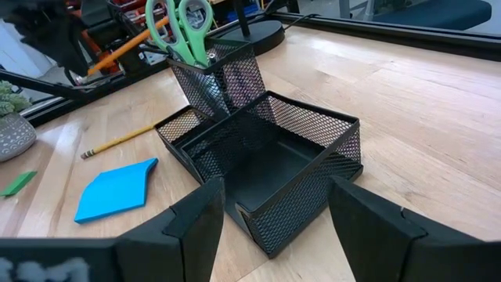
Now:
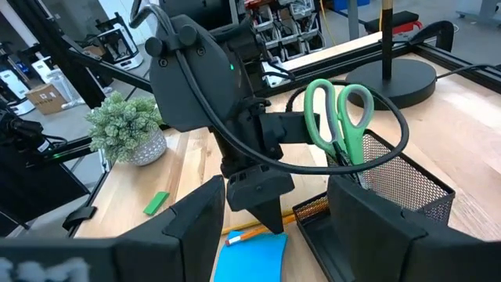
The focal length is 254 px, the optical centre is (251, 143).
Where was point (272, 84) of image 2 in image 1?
[151, 62]
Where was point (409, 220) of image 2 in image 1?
on the gripper
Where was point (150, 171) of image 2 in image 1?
[14, 162]
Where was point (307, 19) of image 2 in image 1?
hidden
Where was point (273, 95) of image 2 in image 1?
[155, 73]
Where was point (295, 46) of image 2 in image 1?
hidden
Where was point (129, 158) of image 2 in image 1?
out of view
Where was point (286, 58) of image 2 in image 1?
hidden
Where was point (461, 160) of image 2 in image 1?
[298, 72]
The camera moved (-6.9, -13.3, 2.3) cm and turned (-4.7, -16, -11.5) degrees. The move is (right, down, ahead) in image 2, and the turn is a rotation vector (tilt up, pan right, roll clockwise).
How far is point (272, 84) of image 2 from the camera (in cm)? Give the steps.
Match in image 1: (151, 62)
Lens distortion: small
With the camera's turn undone = (151, 62) rotated by (4.7, 16, 11.5) degrees = (244, 33)
Shift in y = 33 − 84 = -51 px
Pixels from centre = 33 − 143 = -110 px
Depth = (focal length × move down − pixels from centre × move ahead) ÷ shift = (254 × (-13.3) − (-110) × 2.3) ÷ (-51) = (-3378.2 − (-253)) ÷ (-51) = -3125.2 ÷ (-51) = 61.3 cm
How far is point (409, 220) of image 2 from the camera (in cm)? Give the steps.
Match in image 1: it moves with the camera, so can't triangulate
Depth by eye ≈ 6.6 cm
